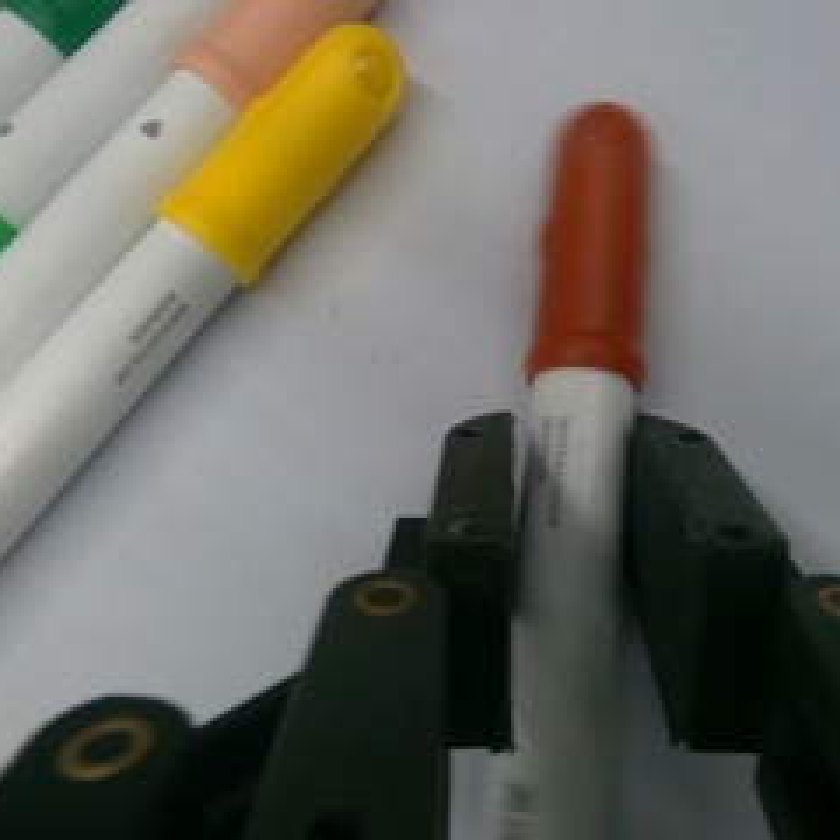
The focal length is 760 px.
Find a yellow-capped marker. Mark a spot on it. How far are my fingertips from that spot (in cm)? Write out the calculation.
Where the fingertips would meet: at (557, 465), depth ≈ 11.2 cm
Yellow-capped marker: at (103, 330), depth ≈ 11.0 cm
Forward = object depth - fingertip depth = 11.0 - 11.2 = -0.2 cm
Right of the fingertips ≈ -6.6 cm
Down from the fingertips ≈ -2.0 cm
Total distance = sqrt(forward^2 + right^2 + down^2) = sqrt((-0.2)^2 + (-6.6)^2 + (-2.0)^2) = 6.9 cm
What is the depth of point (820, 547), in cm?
11.3
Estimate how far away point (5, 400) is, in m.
0.107
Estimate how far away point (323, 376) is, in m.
0.121
